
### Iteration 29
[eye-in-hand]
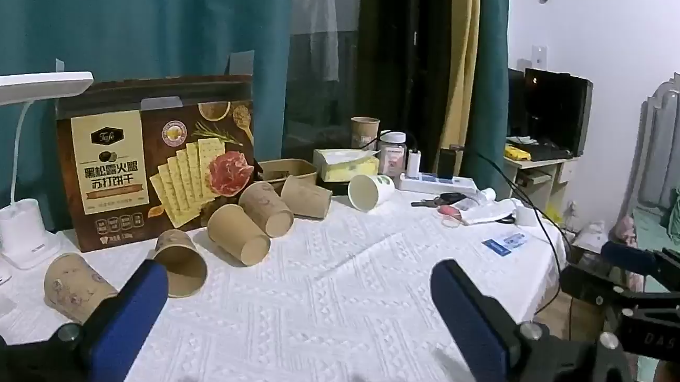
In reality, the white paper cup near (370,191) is 3.7 in wide.

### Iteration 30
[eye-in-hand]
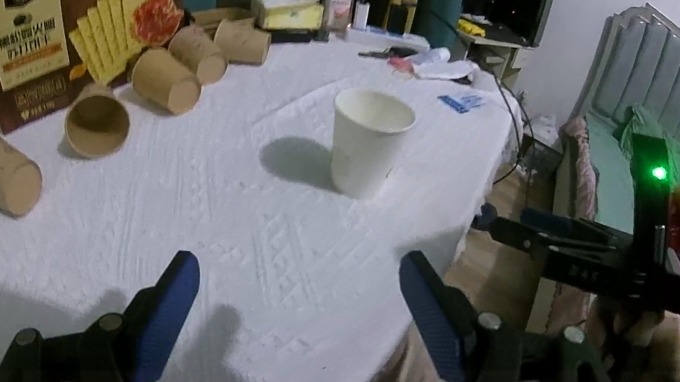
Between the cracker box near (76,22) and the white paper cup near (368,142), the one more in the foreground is the white paper cup.
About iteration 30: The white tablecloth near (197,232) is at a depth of 9.9 in.
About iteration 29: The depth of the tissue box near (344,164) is 27.1 in.
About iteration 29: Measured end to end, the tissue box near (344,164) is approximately 5.7 in.
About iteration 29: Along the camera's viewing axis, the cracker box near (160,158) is 19.0 in out.
